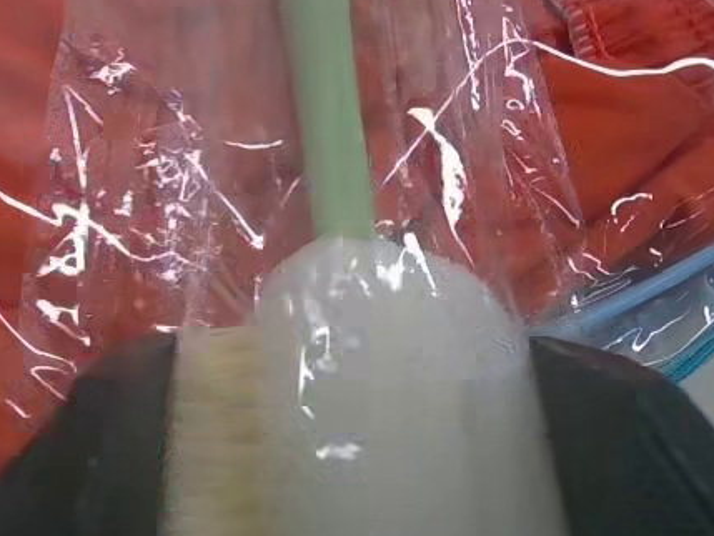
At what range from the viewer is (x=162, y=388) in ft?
0.27

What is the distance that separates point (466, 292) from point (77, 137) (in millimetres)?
73

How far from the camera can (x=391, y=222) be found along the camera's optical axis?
11.0 centimetres

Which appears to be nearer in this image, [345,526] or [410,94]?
[345,526]

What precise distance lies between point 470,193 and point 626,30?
57 mm

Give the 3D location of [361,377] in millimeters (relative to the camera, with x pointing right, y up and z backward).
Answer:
(1, -15, -88)

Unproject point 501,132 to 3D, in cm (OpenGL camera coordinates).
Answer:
(2.8, 2.6, -12.9)

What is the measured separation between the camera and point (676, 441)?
68 millimetres

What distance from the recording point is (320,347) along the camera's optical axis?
0.09 metres

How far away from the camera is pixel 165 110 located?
0.12m

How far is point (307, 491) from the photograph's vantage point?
83 mm

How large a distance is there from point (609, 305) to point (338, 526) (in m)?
0.08

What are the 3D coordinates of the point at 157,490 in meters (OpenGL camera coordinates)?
(-0.024, -0.027, -0.077)

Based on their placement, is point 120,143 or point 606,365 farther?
point 120,143

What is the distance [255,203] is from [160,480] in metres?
0.05

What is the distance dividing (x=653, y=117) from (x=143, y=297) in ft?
0.35

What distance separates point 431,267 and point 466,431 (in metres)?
0.02

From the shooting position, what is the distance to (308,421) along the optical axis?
85 mm

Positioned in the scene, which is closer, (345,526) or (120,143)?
(345,526)

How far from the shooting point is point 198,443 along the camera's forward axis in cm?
8.5

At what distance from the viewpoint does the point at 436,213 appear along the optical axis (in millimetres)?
114
